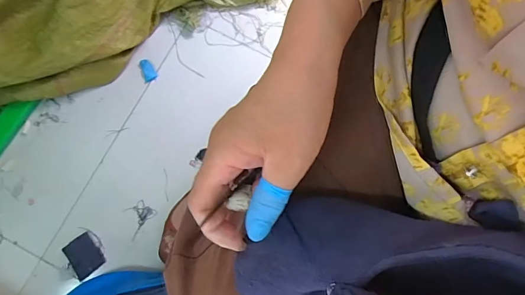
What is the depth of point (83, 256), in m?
0.740
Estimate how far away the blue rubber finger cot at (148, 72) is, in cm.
81.1
